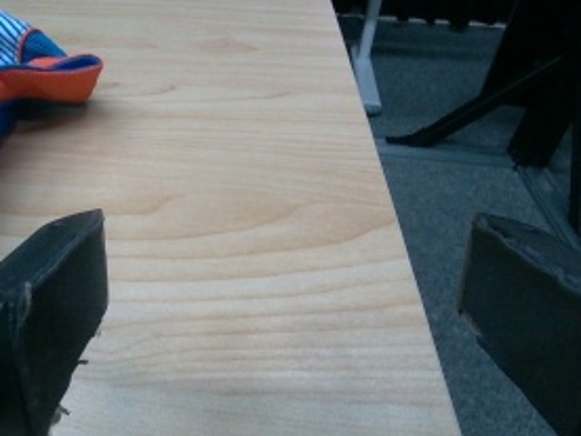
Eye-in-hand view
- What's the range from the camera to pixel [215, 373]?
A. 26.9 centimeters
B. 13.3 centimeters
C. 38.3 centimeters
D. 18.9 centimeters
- B.
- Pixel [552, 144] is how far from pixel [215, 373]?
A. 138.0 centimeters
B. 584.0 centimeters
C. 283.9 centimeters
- A.
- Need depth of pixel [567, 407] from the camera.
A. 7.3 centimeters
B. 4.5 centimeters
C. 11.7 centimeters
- A.
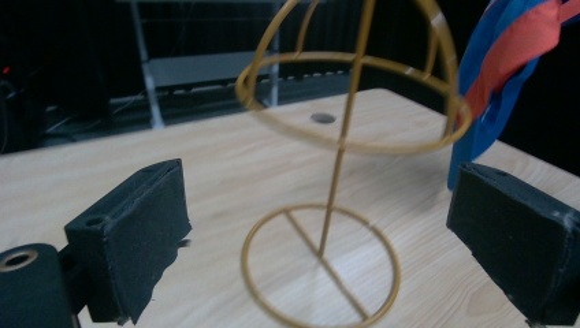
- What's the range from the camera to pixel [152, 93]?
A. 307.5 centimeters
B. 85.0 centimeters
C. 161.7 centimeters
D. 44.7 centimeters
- C.
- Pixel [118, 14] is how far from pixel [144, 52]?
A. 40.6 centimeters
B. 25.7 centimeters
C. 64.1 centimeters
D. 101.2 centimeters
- A.
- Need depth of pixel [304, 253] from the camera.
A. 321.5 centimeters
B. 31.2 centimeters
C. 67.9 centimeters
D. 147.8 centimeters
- B.
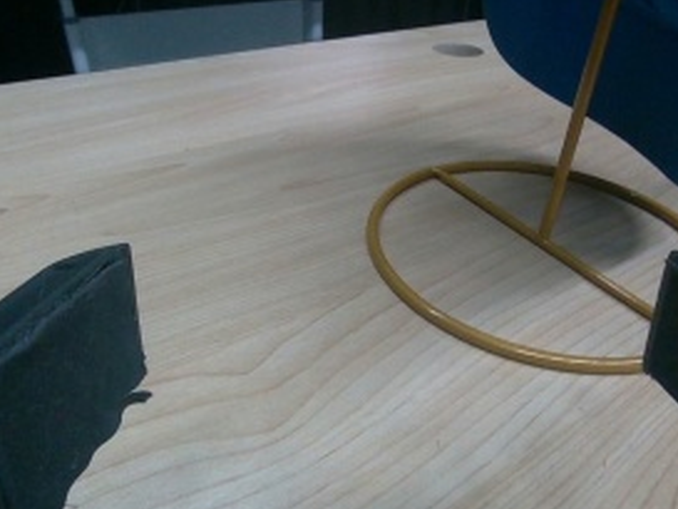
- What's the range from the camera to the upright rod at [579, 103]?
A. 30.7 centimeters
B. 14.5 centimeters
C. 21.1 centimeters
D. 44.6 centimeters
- C.
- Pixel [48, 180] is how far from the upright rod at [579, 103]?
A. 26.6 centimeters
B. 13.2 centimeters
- A.
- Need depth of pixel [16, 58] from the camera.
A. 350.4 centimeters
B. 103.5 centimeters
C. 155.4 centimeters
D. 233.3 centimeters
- C.
